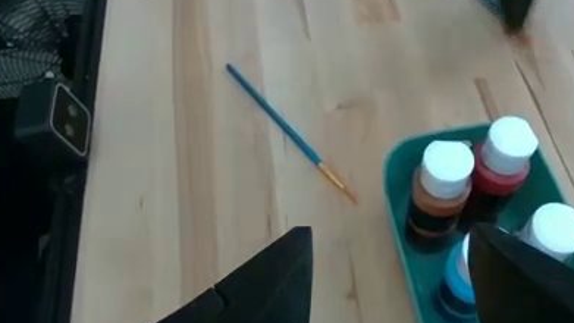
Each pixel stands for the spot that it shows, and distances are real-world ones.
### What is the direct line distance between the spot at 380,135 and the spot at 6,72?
1.081 m.

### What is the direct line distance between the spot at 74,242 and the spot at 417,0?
0.358 m.

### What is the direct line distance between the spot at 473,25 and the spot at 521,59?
0.056 m.

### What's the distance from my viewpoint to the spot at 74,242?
0.357 m.

